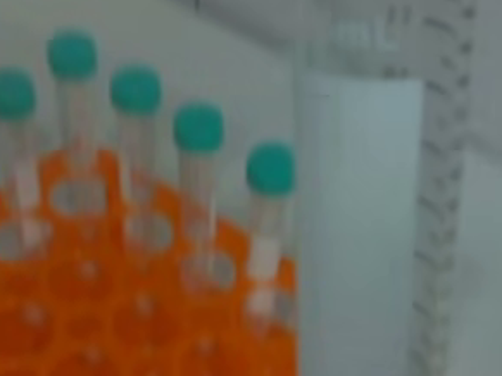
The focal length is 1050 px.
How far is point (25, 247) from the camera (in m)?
0.469
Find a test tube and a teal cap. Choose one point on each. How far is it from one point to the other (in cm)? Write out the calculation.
Test tube: pixel (197, 128), depth: about 42.8 cm
Teal cap: pixel (9, 99), depth: about 43.3 cm
Gap in the image plane: about 7.8 cm
Depth gap = 43.3 - 42.8 = 0.5 cm
Distance = sqrt(gap in the image plane^2 + depth gap^2) = sqrt(7.8^2 + 0.5^2) = 7.8 cm
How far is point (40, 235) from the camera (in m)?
0.474
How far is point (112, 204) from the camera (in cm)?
49.3
